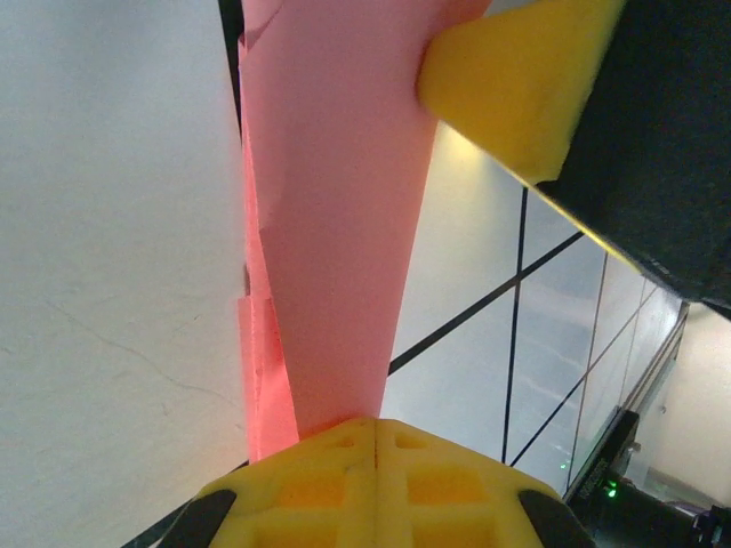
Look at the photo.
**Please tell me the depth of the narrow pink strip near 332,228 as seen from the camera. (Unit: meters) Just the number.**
0.088

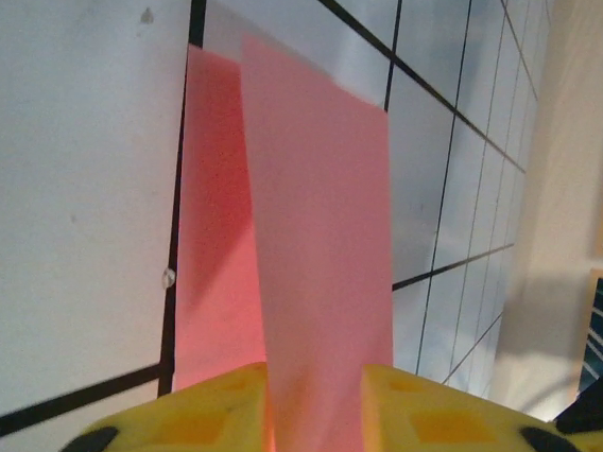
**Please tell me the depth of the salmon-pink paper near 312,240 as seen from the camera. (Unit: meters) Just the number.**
0.113

